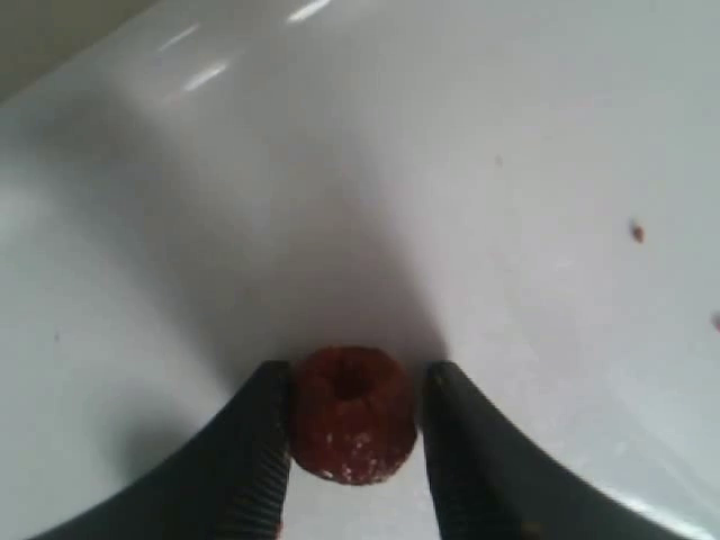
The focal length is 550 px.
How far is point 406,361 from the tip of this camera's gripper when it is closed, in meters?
0.01

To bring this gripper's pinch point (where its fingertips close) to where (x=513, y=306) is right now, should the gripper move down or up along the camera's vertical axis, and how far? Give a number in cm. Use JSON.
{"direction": "up", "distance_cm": 1.9}

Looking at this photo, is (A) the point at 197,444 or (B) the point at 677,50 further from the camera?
(B) the point at 677,50

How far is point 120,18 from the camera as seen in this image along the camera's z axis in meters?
0.11

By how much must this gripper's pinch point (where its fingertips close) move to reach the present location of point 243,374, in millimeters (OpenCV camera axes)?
(-25, -4, 3)

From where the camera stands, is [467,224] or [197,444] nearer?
[197,444]

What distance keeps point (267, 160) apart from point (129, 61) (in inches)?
1.21

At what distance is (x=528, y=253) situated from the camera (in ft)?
0.39

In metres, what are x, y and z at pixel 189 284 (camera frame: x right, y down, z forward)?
(-0.036, 0.008, 0.118)

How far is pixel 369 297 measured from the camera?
0.12 metres

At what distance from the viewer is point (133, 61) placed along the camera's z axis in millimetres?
104

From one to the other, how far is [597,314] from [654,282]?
0.01 metres

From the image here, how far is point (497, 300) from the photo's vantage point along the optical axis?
12.0 cm

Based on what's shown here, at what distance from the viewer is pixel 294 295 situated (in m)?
0.12

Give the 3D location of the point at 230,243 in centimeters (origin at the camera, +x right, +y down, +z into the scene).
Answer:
(-2.7, -0.1, 11.7)

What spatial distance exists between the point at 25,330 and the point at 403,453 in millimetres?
84

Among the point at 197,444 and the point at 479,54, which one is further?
the point at 479,54

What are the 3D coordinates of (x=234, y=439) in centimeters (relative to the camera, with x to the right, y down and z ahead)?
(-1.9, 2.9, 8.4)

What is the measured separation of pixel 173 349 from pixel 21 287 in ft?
0.11

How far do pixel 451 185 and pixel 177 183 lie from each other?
0.185 feet

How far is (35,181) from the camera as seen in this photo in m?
0.11

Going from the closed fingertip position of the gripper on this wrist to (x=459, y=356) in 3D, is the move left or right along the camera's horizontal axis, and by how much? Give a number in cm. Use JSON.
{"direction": "right", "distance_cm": 2.3}

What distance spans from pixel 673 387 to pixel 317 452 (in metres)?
0.08

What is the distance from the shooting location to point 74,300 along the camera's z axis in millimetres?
119

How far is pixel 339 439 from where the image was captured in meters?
0.10
